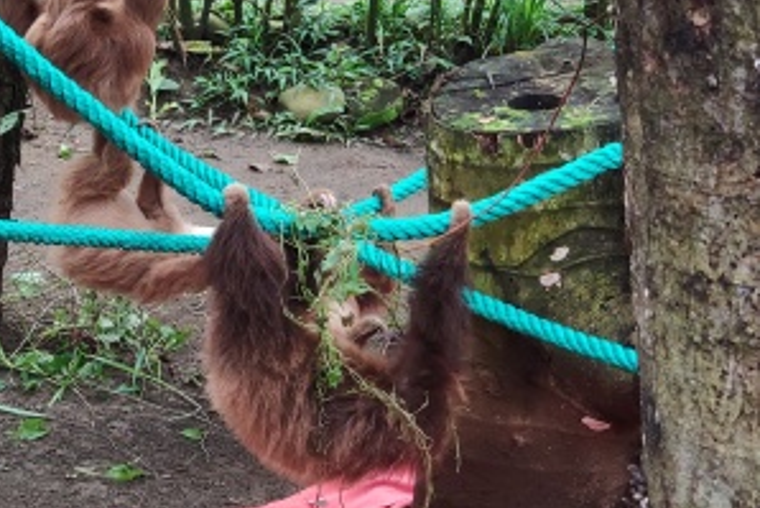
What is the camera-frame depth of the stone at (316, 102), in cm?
667.2
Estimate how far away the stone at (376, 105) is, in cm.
666.8
